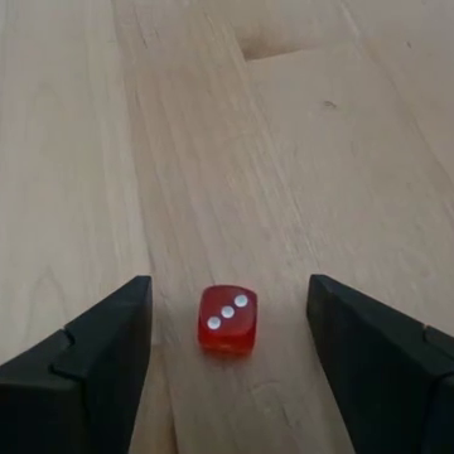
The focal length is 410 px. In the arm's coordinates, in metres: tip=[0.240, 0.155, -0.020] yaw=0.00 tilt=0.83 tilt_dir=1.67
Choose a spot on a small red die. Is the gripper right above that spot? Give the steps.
Small red die: pixel (227, 318)
Going straight down, the gripper lands at: (237, 293)
Error right in the image ~ -0.003 m
Error up in the image ~ -0.008 m
Image right, in the arm's axes = (cos(yaw), sin(yaw)) = (cos(0.00), sin(0.00)) = (1.000, 0.000)
Image up, in the arm's axes = (-sin(yaw), cos(yaw)) = (0.000, 1.000)
Move = error right * image right + error up * image up = -0.003 * (1.000, 0.000) + (-0.008) * (0.000, 1.000) = (-0.003, -0.008) m
Target = tip + move = (0.240, 0.155) + (-0.003, -0.008) = (0.237, 0.147) m
Length of the move = sqrt((-0.003)**2 + (-0.008)**2) = 0.009 m
Lined up (within 0.02 m)? 0.009 < 0.02, so yes
